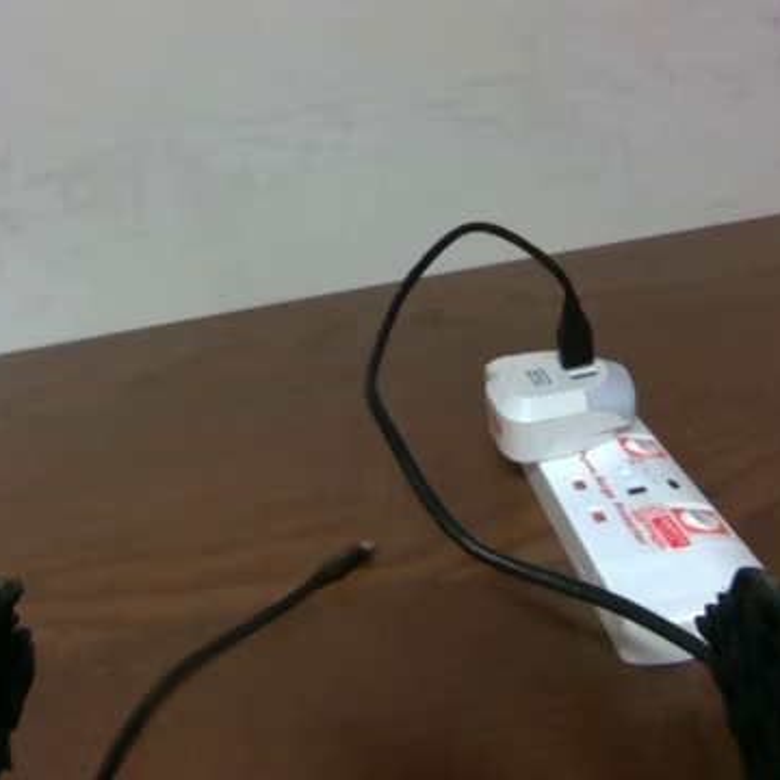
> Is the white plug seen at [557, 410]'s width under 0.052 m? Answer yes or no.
no
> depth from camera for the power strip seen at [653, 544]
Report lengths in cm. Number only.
28.1
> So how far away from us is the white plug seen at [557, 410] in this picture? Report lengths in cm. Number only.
33.0
